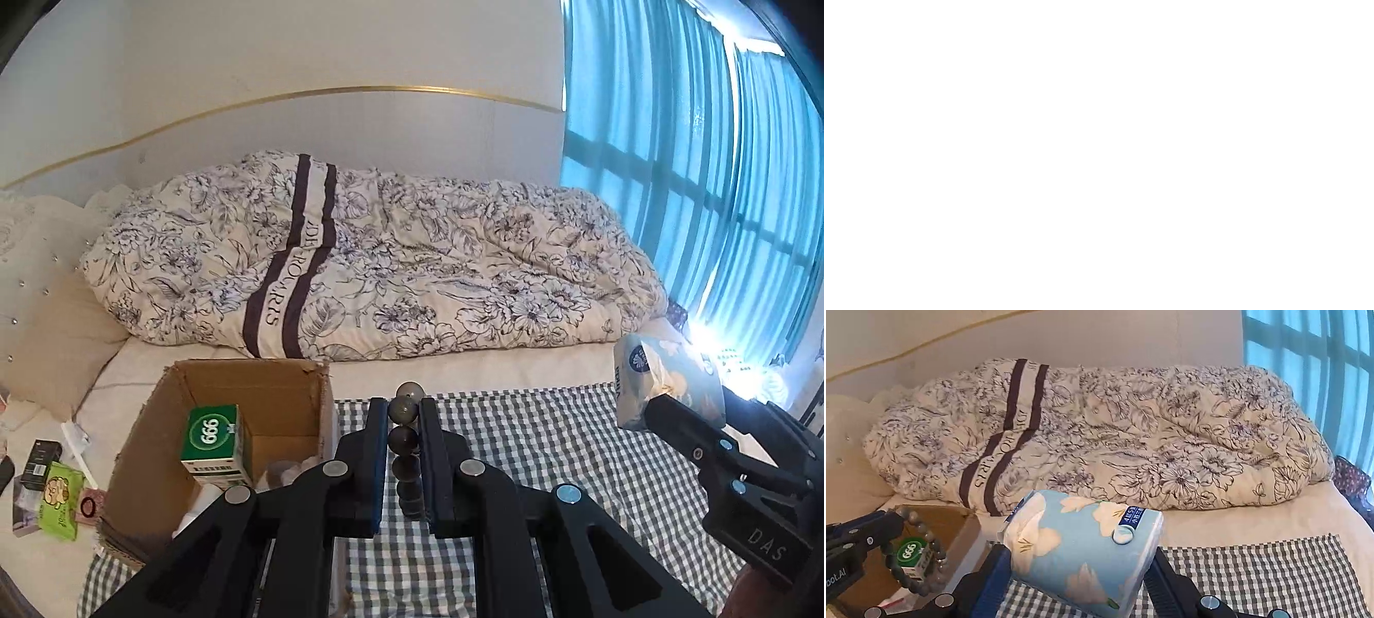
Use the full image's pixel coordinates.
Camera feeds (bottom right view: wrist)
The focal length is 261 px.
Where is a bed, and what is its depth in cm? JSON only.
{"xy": [1267, 511], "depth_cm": 48.3}
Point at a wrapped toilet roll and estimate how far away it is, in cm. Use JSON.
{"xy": [1082, 549], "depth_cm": 10.4}
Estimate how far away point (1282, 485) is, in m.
0.46
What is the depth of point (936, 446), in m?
0.83
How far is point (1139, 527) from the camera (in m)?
0.10
